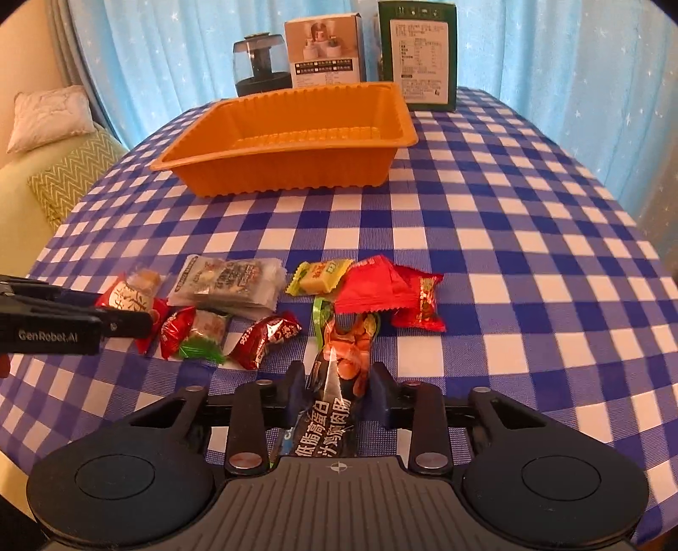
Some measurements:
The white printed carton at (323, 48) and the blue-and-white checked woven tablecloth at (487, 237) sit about 0.479 meters from each other.
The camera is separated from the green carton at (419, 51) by 0.385 meters.
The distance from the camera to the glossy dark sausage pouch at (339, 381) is 0.132 meters.
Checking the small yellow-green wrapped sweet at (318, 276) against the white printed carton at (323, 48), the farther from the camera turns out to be the white printed carton.
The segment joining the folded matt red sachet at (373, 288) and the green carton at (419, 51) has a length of 0.449 meters.
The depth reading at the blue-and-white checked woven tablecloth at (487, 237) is 0.249 meters.
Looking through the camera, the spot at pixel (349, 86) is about 0.373 meters away.
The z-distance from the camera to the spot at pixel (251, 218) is 0.295 meters.
